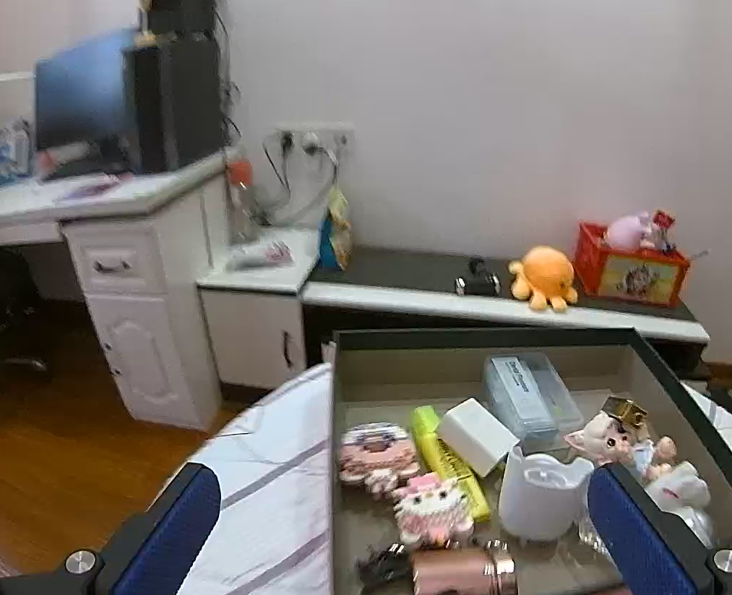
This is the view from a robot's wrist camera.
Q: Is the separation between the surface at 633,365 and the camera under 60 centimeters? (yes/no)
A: Yes
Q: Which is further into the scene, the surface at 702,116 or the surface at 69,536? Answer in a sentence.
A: Looking at the surface at 702,116 and the surface at 69,536, the one further back is the surface at 702,116.
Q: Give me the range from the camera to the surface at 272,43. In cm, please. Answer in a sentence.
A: Looking through the camera, the surface at 272,43 is about 118.9 centimeters away.
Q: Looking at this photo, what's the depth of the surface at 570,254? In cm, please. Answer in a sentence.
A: The distance between the lens and the surface at 570,254 is 136.1 centimeters.
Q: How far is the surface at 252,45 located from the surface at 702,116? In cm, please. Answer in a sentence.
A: The distance separating the surface at 252,45 and the surface at 702,116 is roughly 144.3 centimeters.
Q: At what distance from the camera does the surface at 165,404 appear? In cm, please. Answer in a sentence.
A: Measured from the camera, the surface at 165,404 is 122.1 centimeters away.
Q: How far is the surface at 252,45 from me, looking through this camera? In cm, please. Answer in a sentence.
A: The surface at 252,45 sits 119.6 centimeters from the camera.
